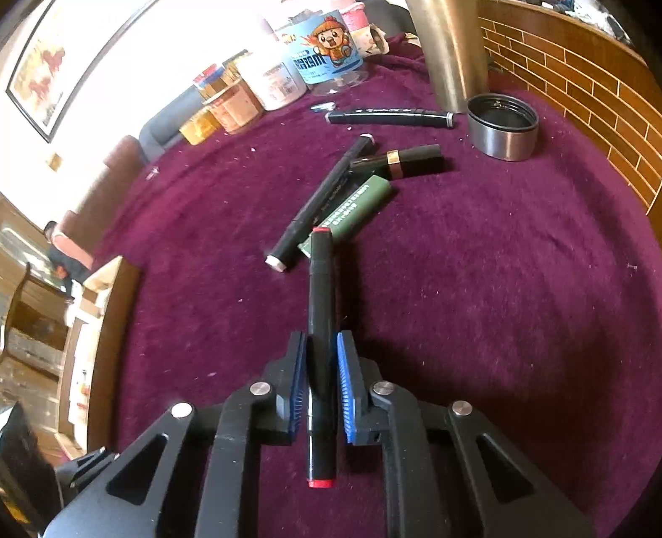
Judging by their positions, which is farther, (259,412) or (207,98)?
(207,98)

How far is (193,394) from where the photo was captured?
0.164m

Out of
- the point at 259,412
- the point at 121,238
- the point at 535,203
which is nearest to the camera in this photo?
the point at 259,412

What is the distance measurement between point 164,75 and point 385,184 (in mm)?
1855

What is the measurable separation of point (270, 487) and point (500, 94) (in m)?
0.343

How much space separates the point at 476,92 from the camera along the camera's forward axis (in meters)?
0.178

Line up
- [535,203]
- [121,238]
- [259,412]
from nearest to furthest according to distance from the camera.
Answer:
[259,412], [535,203], [121,238]

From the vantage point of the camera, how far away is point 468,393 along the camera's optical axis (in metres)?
0.104

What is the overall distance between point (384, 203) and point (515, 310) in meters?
0.116

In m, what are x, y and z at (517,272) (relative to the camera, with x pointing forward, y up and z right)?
(0.121, -0.002, 0.108)

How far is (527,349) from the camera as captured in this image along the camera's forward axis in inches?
3.96

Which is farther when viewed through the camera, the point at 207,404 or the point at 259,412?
the point at 207,404

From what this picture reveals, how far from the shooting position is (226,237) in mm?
240

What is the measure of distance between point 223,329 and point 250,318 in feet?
0.088

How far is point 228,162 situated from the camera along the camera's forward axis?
332 millimetres

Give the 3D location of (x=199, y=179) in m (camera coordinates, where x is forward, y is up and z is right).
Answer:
(0.353, 0.142, -0.205)

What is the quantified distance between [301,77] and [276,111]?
7.4cm

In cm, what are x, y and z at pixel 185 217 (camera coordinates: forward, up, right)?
(30.4, 6.9, -19.3)

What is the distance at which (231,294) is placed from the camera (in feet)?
0.652

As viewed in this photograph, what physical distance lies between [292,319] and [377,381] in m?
0.091

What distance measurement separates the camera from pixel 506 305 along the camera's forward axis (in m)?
0.117

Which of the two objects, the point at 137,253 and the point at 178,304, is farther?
the point at 137,253

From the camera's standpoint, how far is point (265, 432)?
6.3 cm
